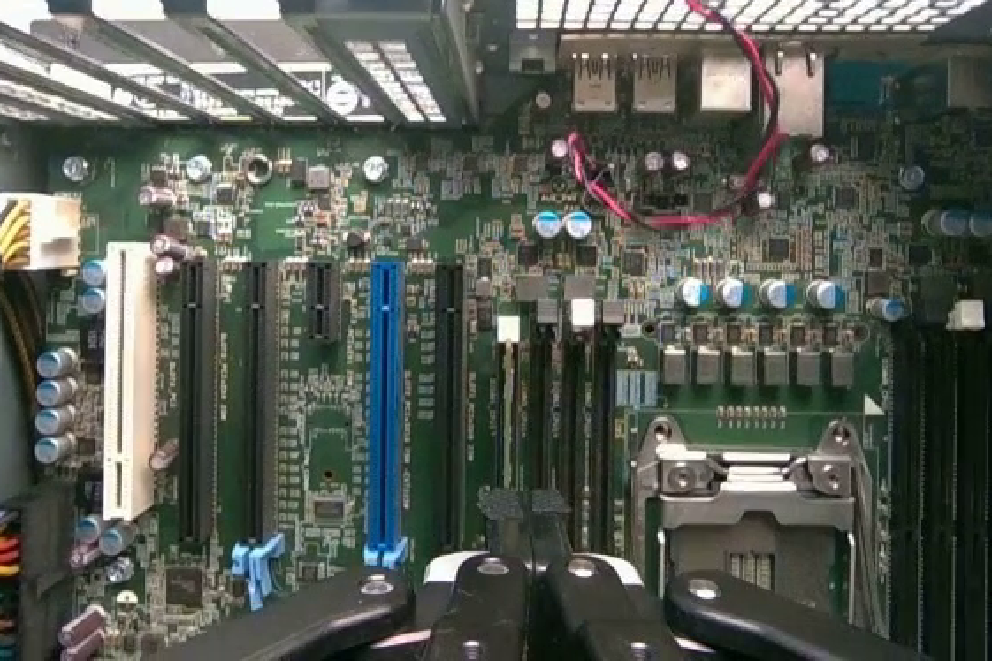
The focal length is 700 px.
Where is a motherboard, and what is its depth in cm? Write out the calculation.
Location: (361, 334)
Edges: (44, 373), (933, 345)
Span in pixels = √((933 − 44)² + (373 − 345)²) = 889 px
Actual span ≈ 28.1 cm
Depth = focal length × actual span / span in pixels = 700 × 28.1 / 889 = 22.1 cm
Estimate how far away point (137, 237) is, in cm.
22.9
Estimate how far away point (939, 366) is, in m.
0.215
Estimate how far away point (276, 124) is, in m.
0.224
